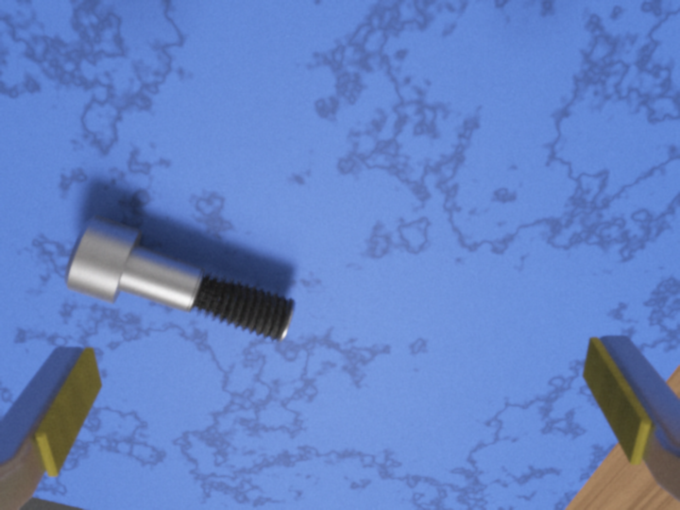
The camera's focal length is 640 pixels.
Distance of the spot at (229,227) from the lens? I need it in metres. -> It's about 0.210 m away.
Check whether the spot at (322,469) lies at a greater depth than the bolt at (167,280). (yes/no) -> yes
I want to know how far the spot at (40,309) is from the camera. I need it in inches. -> The spot at (40,309) sits about 8.8 in away.
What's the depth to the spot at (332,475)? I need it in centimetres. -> Roughly 26.5 cm from the viewpoint.
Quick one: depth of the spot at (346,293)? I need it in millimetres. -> Estimated at 223 mm.
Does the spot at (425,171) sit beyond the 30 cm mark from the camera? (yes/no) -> no
